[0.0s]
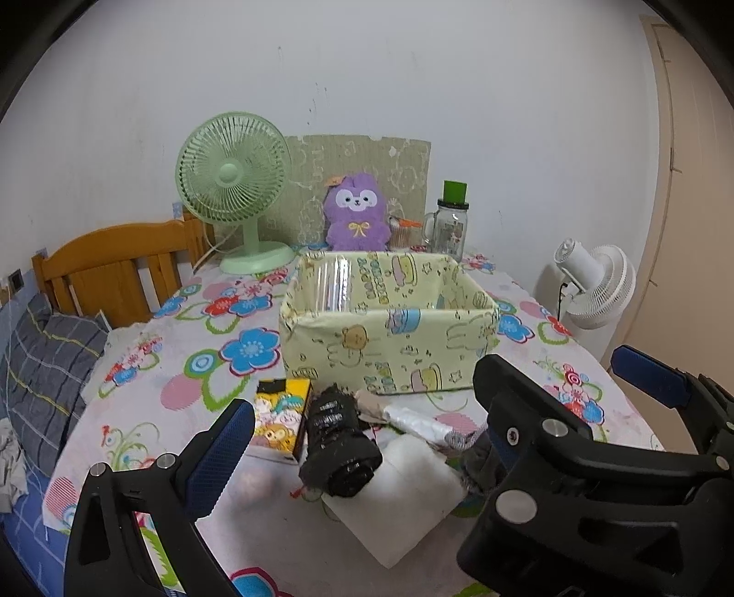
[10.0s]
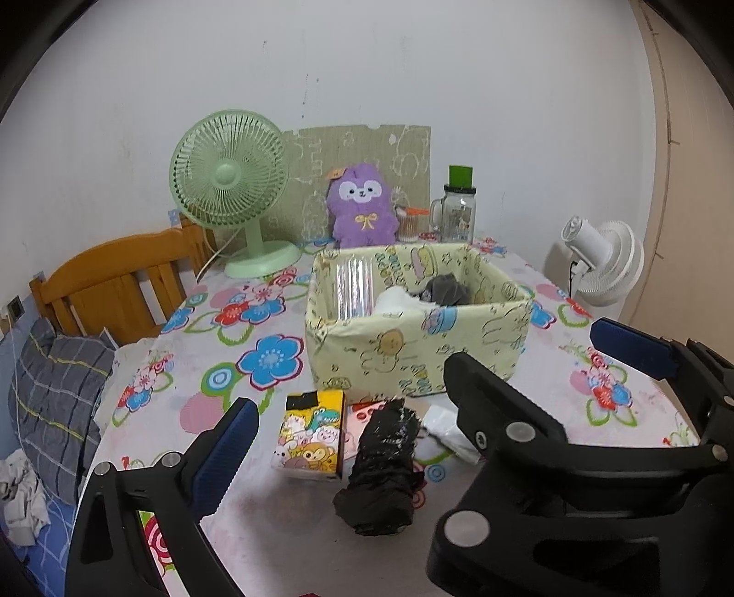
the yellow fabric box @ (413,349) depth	22.0 centimetres
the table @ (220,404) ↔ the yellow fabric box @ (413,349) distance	20.6 centimetres
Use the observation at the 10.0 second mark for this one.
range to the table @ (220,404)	25.9 centimetres
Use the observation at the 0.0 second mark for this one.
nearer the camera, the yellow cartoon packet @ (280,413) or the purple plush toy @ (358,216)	the yellow cartoon packet
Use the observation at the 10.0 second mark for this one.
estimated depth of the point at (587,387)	24.6 centimetres
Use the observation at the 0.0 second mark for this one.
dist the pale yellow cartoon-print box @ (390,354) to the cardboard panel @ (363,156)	55.8 centimetres
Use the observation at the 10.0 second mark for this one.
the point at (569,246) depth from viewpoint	64.0 centimetres
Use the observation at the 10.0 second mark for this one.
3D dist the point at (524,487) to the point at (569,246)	84.0 centimetres
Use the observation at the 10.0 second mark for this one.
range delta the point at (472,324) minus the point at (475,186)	-43.6 centimetres
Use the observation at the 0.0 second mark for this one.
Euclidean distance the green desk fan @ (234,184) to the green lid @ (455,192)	43.9 centimetres
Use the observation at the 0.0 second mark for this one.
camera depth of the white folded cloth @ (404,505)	16.3 centimetres
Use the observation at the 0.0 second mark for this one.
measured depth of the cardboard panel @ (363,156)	60.2 centimetres
